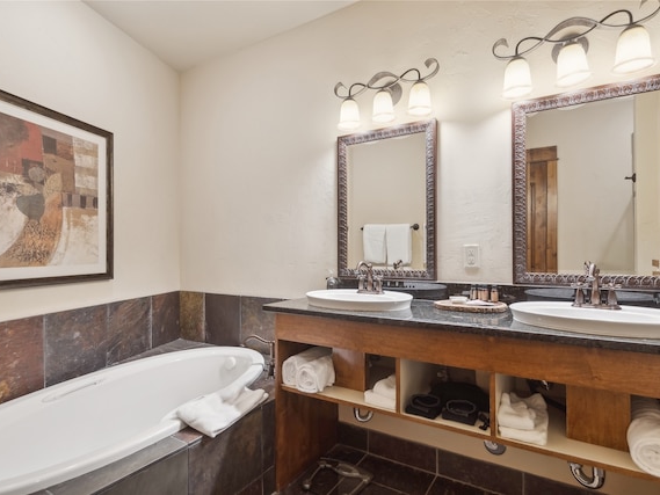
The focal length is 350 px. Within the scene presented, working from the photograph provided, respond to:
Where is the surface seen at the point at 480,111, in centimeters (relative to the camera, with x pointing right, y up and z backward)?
(72, 65, -165)

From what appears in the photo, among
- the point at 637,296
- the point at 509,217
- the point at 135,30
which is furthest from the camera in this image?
the point at 135,30

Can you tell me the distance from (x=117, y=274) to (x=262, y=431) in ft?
4.56

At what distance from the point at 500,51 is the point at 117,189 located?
7.51ft

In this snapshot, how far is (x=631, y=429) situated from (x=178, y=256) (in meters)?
2.68

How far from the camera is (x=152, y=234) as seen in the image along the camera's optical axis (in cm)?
247

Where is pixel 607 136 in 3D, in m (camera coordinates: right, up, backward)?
(1.14, 0.46, -1.41)

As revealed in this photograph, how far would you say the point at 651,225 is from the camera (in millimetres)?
1329

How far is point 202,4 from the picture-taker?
200cm

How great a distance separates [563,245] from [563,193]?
226 millimetres

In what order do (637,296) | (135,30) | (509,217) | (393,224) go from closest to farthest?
1. (637,296)
2. (509,217)
3. (393,224)
4. (135,30)

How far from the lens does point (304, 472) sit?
5.77 ft

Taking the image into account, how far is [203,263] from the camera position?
2.57m

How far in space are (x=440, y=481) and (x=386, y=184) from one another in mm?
1508

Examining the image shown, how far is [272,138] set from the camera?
7.44 ft

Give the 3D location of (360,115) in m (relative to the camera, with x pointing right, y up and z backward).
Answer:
(0.17, 0.75, -1.97)

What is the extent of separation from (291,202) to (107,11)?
1550 mm

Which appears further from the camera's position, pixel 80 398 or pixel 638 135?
pixel 80 398

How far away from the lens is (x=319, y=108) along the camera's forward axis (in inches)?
82.3

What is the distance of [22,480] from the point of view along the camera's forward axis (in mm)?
992

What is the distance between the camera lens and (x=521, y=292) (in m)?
1.53

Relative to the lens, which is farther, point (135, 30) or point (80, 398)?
point (135, 30)

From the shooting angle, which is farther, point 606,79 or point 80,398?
point 80,398
